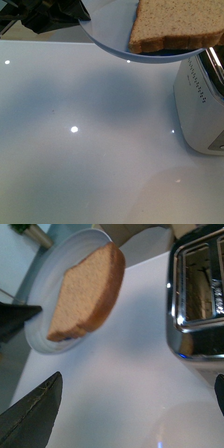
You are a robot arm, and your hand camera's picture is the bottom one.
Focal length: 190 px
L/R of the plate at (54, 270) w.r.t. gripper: Left.
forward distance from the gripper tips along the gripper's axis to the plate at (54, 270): 26.4 centimetres.
